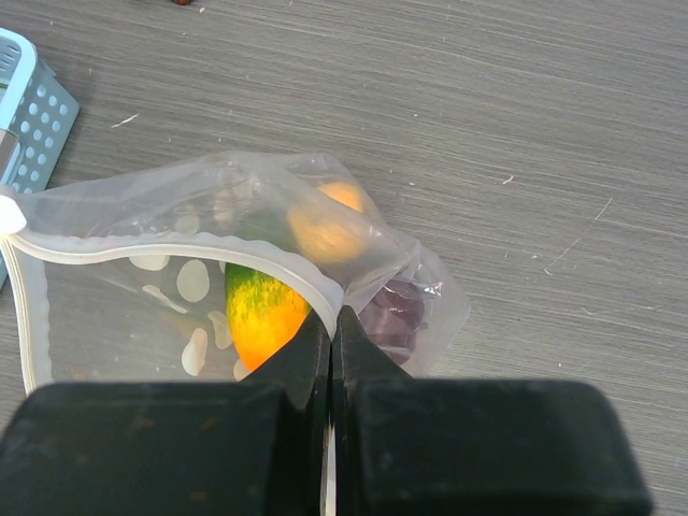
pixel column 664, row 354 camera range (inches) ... 14.7
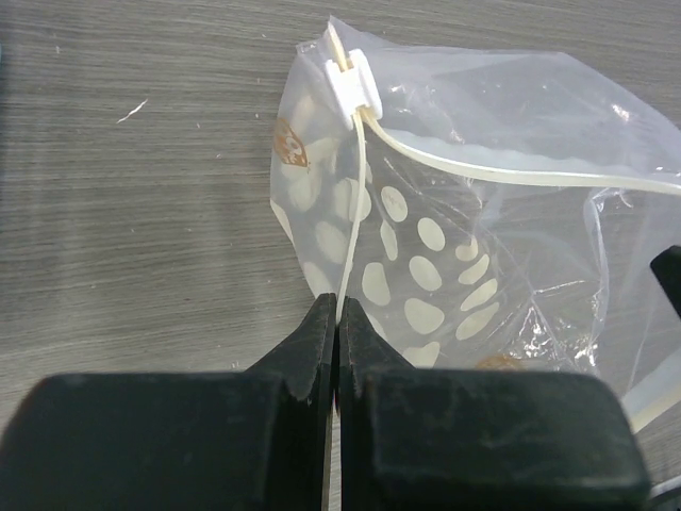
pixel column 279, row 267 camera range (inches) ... 12.0
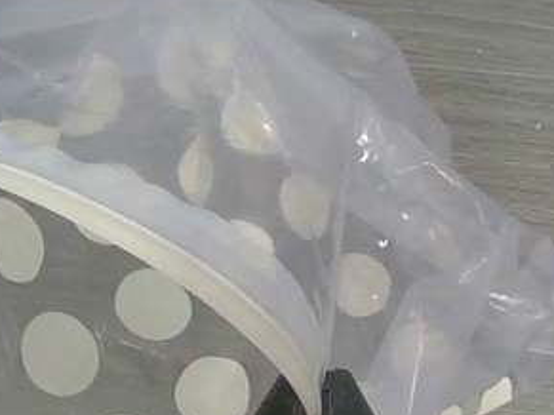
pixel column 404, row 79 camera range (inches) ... 14.1
